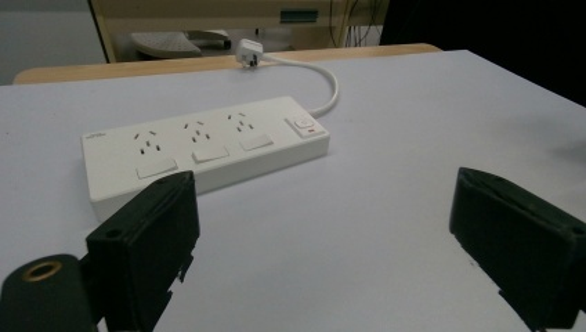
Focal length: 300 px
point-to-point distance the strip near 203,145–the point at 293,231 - 11.1 centimetres
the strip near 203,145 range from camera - 27.0 centimetres
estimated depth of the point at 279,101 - 34.5 centimetres
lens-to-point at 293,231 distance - 24.2 centimetres
